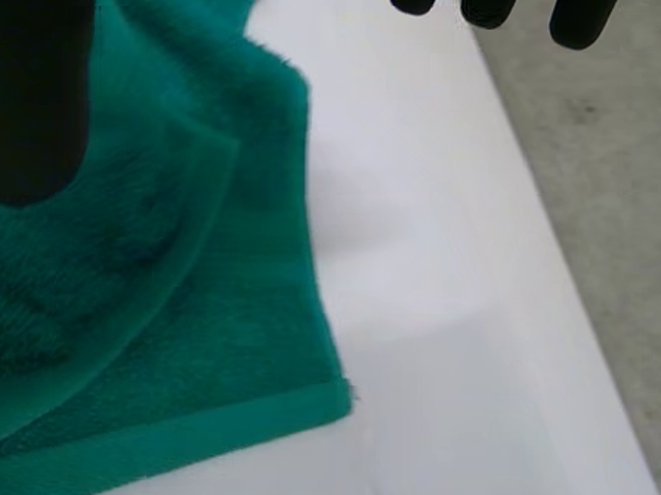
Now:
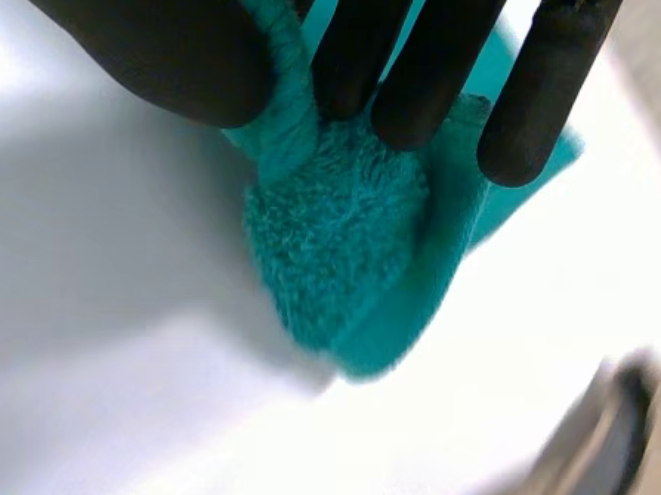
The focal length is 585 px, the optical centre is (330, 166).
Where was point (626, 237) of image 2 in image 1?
[518, 402]
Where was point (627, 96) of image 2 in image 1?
[548, 251]
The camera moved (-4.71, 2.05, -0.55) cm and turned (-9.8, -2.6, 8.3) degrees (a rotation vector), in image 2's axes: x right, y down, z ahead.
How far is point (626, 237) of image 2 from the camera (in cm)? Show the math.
Same point in image 1: (518, 402)
Lens distortion: small
With the camera's turn undone = (518, 402) rotated by (9.8, 2.6, -8.3) degrees = (562, 265)
Parallax in x = 562 − 626 = -64 px
Pixels from centre = 562 − 330 = 232 px
Depth = (focal length × move right − pixels from centre × move ahead) / parallax = (585 × (-4.71) − 232 × (-0.55)) / (-64) = (-2755.35 − (-127.6)) / (-64) = -2627.75 / (-64) = 41.1 cm
